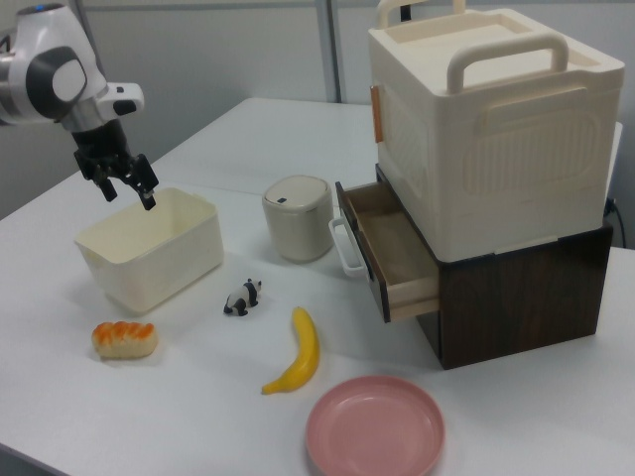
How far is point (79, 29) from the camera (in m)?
0.86
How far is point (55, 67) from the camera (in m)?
0.79
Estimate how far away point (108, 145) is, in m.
0.95
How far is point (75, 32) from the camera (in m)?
0.85
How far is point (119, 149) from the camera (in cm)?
96.6
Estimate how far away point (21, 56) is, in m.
0.79
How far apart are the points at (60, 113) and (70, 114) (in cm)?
8.5
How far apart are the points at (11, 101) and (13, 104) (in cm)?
0.4
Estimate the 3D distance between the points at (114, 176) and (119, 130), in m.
0.09
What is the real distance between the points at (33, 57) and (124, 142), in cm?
21.6
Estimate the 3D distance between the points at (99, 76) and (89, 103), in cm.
4.6
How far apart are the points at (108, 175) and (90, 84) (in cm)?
17.5
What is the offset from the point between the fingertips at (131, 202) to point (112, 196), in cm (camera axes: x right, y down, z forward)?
-3.9, -1.2, 1.7
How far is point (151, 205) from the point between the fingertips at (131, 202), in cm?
5.6
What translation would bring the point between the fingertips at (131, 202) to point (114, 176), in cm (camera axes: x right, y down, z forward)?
-1.2, -4.2, -5.2
